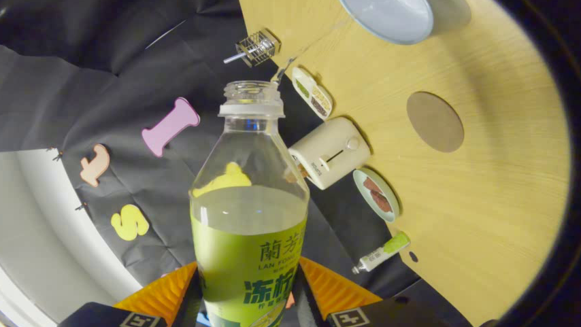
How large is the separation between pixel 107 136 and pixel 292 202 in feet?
3.846

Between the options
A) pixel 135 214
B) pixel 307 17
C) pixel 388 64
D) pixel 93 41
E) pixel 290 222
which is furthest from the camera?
pixel 135 214

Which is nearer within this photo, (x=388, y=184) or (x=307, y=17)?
(x=307, y=17)

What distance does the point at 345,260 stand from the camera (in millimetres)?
843

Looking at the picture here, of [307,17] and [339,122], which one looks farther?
[339,122]

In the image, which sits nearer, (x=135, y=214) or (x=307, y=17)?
(x=307, y=17)

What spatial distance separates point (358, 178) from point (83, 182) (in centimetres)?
143.9

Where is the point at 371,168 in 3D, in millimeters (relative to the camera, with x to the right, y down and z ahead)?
(303, 21, 778)

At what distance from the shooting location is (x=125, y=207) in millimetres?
848

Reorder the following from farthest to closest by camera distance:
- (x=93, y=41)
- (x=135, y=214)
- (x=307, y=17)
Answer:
(x=135, y=214), (x=93, y=41), (x=307, y=17)

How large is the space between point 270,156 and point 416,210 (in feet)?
2.193

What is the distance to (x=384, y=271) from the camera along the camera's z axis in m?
0.824

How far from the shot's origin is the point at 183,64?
31.11 inches

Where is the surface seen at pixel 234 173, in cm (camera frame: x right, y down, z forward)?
(-2.4, 0.5, 9.1)

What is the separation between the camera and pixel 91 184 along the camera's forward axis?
2.746ft

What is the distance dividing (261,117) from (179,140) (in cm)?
87.1

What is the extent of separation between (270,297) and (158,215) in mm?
996

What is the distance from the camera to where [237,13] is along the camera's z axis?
74.9 cm

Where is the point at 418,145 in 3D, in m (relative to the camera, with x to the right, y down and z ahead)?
(0.278, -0.044, 0.411)

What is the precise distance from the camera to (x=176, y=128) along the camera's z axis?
83.5 cm

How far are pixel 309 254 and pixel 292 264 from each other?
854 mm

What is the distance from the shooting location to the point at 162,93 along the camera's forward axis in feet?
2.658

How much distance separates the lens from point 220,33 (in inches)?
30.22
